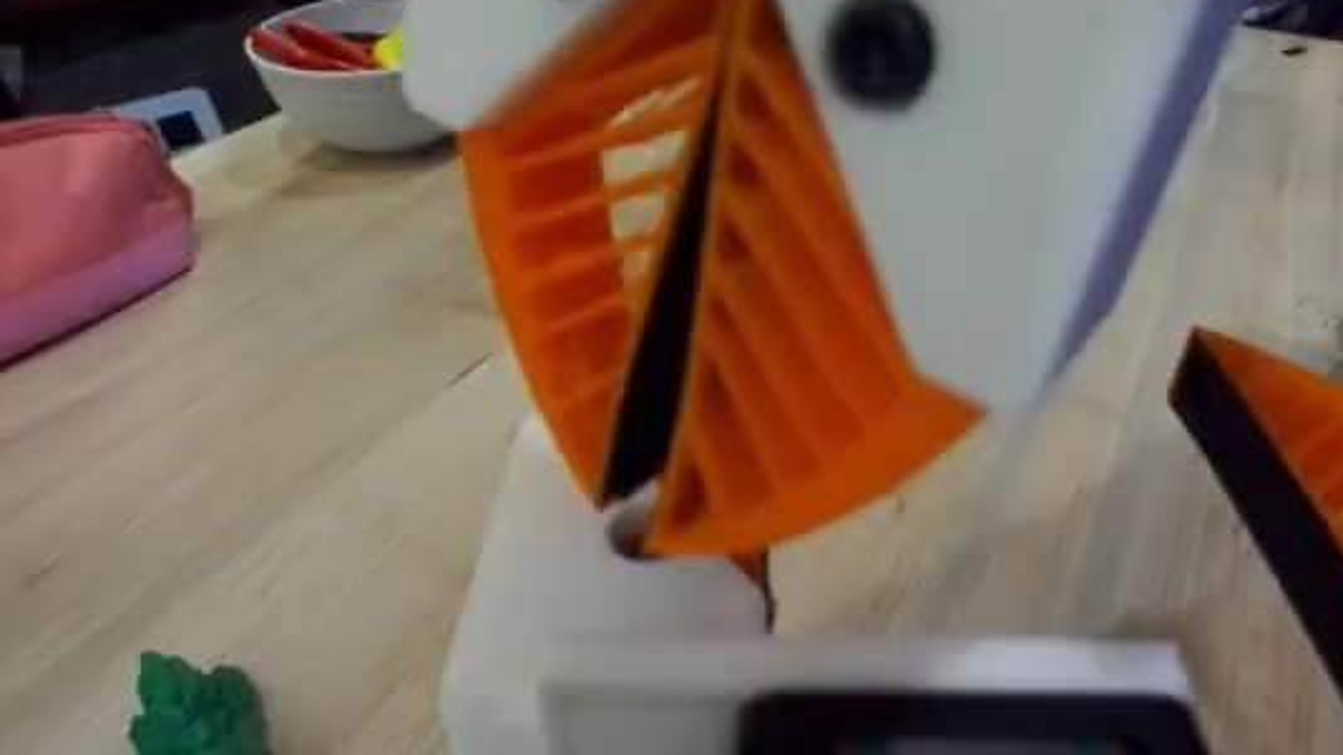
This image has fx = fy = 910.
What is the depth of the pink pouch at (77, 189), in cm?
47.6
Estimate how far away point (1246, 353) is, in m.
0.155
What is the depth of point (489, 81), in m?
0.126
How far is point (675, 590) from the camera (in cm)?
12.4
